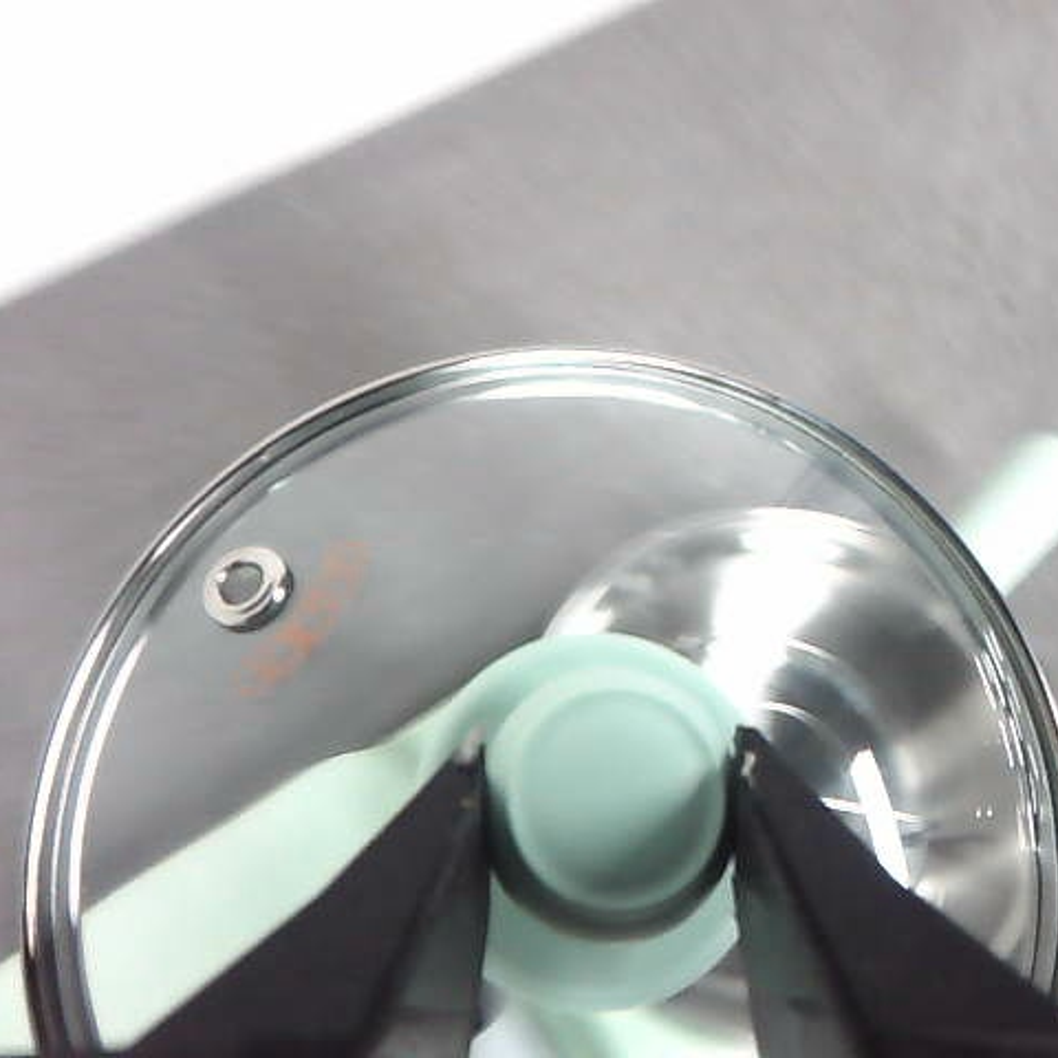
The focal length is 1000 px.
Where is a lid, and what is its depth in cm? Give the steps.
Location: (272, 682)
Edge pixels: (67, 698), (1048, 698)
Size in the image = 1048 - 67 = 981 px
Physical size ≈ 15.0 cm
Distance from the camera = focal length * physical size / size in the image = 1000 * 15.0 / 981 = 15.3 cm
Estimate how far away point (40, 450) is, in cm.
46.4
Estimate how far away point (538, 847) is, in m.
0.11
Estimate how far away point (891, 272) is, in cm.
52.8
